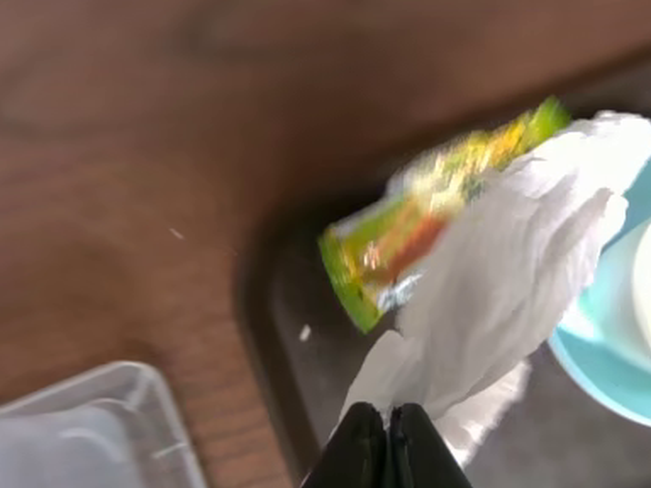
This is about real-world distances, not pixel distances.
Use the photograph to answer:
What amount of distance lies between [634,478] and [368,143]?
205 mm

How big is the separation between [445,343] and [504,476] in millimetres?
181

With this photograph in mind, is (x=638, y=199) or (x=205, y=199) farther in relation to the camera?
(x=205, y=199)

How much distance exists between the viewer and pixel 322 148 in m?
0.285

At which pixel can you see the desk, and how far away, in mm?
[55, 151], 302 mm

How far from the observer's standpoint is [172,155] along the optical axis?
29.4cm

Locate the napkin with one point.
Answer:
[512,261]

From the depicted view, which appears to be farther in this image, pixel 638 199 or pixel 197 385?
pixel 197 385

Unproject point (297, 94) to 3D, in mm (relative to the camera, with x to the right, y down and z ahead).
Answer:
(-14, -79, 292)

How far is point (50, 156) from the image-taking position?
11.88 inches

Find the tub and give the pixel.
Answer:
[4, 465]

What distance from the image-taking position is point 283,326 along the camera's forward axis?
0.886 ft

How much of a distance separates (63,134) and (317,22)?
0.147 m

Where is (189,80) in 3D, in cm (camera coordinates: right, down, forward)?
(-7.2, -8.7, 30.0)

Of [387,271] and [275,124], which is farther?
[275,124]

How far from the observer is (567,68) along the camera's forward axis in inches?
10.87

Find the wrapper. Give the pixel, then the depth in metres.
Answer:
(419, 219), 0.260 metres

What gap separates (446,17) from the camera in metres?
0.288

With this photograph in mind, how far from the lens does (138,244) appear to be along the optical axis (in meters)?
0.289

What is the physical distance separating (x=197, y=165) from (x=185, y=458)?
0.144 m

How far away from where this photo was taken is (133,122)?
30.0cm
